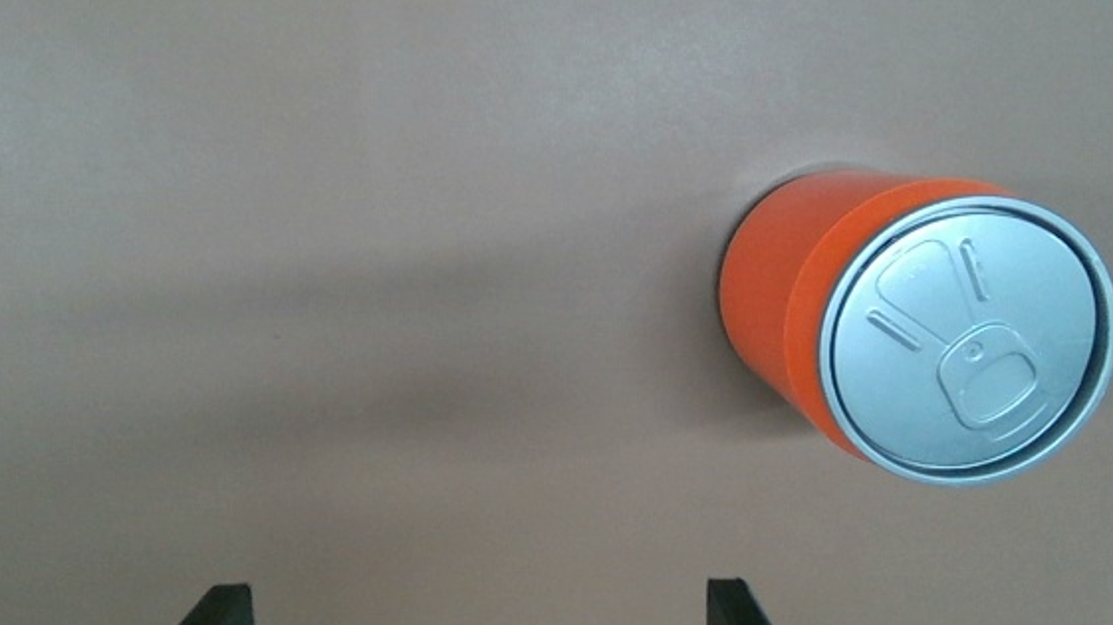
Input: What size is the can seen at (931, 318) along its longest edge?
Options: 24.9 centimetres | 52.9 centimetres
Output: 24.9 centimetres
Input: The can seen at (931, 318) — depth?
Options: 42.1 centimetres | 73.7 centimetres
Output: 42.1 centimetres
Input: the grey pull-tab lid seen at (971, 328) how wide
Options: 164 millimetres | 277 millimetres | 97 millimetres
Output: 164 millimetres
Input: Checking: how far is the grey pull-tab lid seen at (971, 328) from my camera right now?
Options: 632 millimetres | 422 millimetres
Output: 422 millimetres
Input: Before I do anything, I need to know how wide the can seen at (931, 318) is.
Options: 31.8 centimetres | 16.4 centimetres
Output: 16.4 centimetres
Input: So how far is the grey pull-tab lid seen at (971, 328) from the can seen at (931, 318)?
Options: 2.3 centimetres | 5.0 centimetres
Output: 2.3 centimetres
